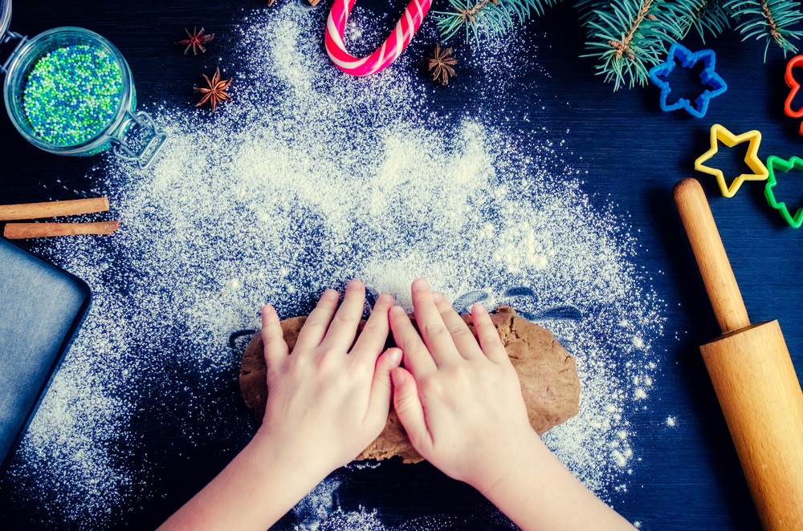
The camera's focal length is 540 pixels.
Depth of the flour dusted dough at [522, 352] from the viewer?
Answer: about 0.324 m
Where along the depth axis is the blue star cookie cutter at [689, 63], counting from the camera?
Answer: about 0.363 m
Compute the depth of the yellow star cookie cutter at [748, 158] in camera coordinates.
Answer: about 0.362 m
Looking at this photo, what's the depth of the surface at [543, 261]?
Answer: about 0.359 m
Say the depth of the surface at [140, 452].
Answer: about 0.342 m
